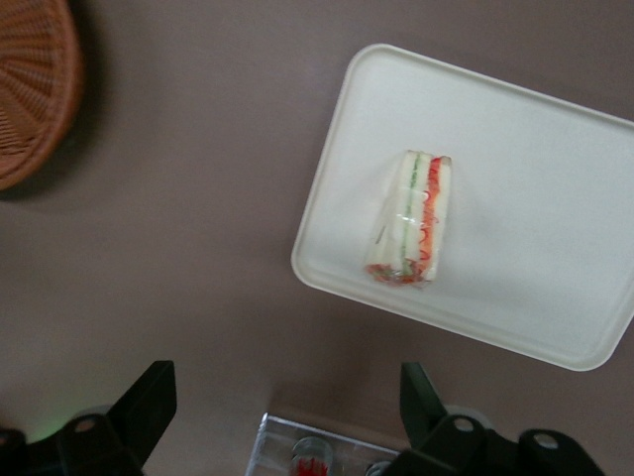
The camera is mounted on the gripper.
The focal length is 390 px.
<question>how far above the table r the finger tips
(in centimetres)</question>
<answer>27.5 cm</answer>
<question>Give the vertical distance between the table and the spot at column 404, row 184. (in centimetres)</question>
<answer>3.9 cm</answer>
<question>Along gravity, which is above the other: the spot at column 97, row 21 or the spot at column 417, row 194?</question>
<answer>the spot at column 417, row 194</answer>
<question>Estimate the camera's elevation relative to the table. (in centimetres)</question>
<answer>42.0 cm</answer>
